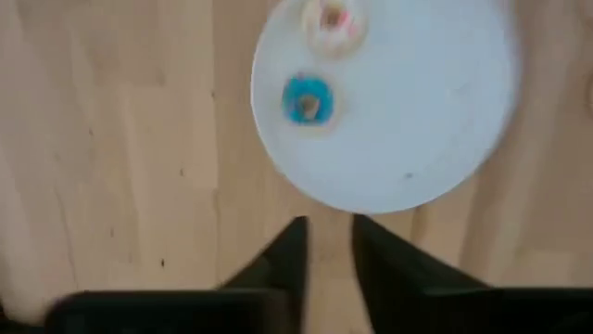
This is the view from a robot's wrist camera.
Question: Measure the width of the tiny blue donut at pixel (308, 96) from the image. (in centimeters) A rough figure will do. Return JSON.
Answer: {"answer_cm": 4}

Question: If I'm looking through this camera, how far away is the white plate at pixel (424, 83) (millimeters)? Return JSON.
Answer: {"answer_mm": 254}

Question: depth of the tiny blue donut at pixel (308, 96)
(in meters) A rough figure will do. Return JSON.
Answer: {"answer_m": 0.26}

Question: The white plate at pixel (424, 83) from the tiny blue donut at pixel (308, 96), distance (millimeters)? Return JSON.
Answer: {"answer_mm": 100}

